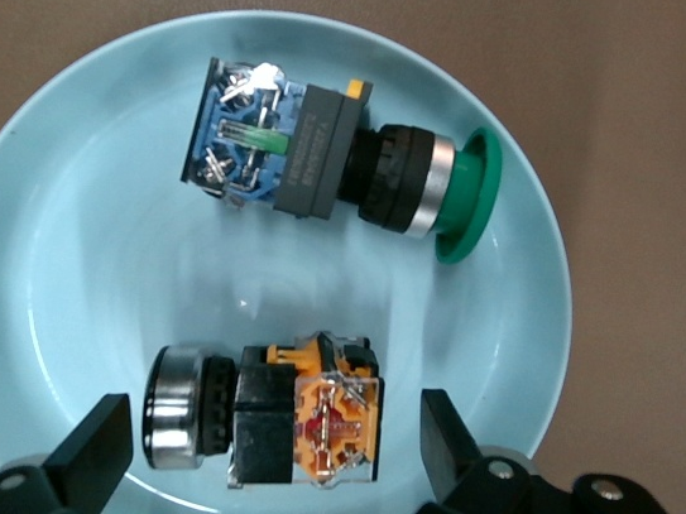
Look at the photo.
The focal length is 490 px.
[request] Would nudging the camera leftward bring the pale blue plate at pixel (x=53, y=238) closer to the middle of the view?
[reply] Yes.
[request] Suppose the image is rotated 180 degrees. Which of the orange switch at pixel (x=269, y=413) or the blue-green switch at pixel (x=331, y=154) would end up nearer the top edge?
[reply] The orange switch.
